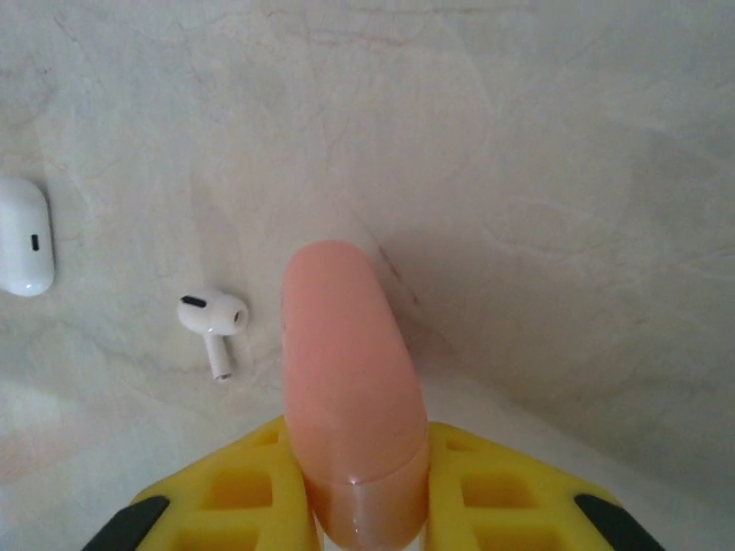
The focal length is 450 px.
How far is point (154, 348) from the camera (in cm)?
19.0
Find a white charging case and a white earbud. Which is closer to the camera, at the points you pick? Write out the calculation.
White charging case: pixel (26, 253), depth ≈ 21.8 cm
White earbud: pixel (210, 312), depth ≈ 14.4 cm
Depths: 14.4 < 21.8
Answer: white earbud
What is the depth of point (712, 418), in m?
0.081
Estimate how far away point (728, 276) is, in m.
0.077
